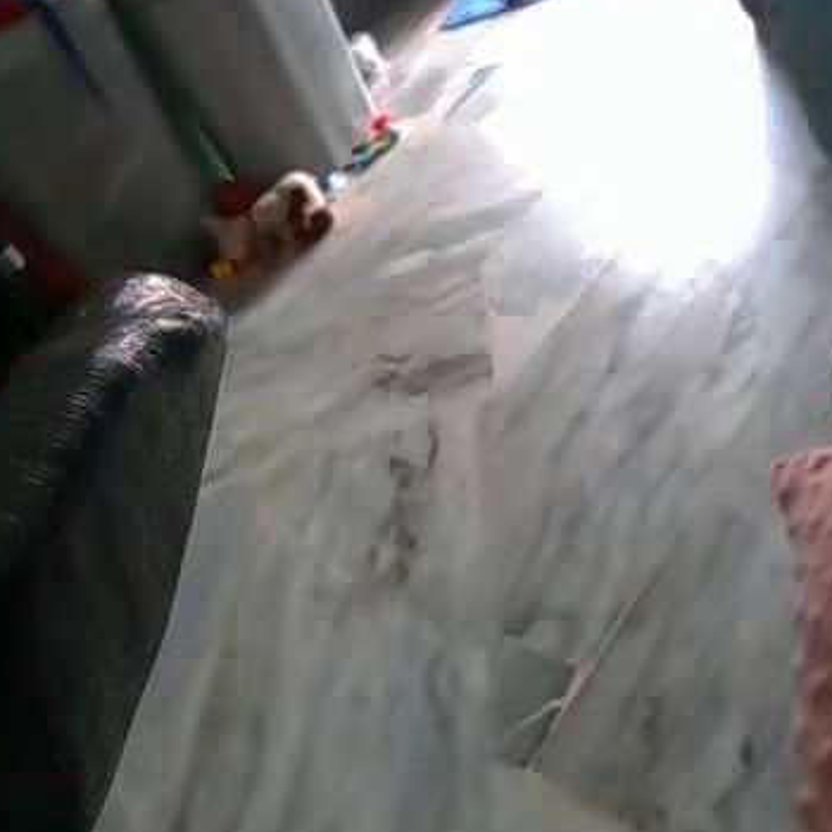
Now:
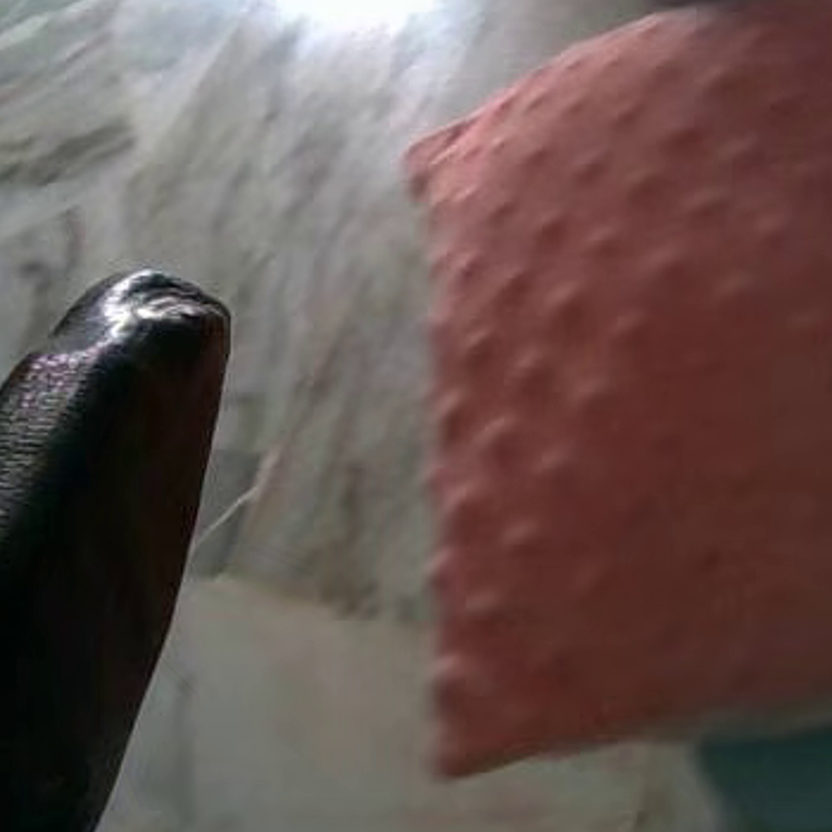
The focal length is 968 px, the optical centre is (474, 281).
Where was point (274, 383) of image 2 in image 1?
[592, 607]
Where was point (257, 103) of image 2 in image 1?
[600, 356]
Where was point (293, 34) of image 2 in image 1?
[636, 300]
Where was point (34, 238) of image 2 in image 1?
[402, 439]
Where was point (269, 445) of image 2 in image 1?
[582, 661]
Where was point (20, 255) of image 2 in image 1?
[390, 451]
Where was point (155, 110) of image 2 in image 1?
[512, 347]
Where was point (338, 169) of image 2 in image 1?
[667, 426]
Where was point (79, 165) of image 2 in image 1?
[445, 383]
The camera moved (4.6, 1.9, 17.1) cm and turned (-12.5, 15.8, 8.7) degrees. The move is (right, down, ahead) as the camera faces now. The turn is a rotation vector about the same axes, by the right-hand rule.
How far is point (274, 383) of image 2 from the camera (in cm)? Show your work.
In image 1: (592, 607)
Lens distortion: small
With the camera's turn undone = (592, 607) rotated by (12.5, -15.8, -8.7) degrees = (354, 384)
Disparity in x = 354 - 274 = 80 px
Pixels from centre = 354 - 474 = -120 px
Depth = (focal length · move right - pixels from centre · move ahead) / disparity = (968 · 4.6 - (-120) · 17.1) / 80 = (4452.8 - (-2052)) / 80 = 6504.8 / 80 = 81.3 cm
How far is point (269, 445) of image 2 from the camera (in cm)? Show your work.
In image 1: (582, 661)
Lens distortion: small
With the camera's turn undone = (582, 661) rotated by (12.5, -15.8, -8.7) degrees = (353, 434)
Disparity in x = 353 - 269 = 84 px
Pixels from centre = 353 - 474 = -121 px
Depth = (focal length · move right - pixels from centre · move ahead) / disparity = (968 · 4.6 - (-121) · 17.1) / 84 = (4452.8 - (-2069.1)) / 84 = 6521.9 / 84 = 77.6 cm
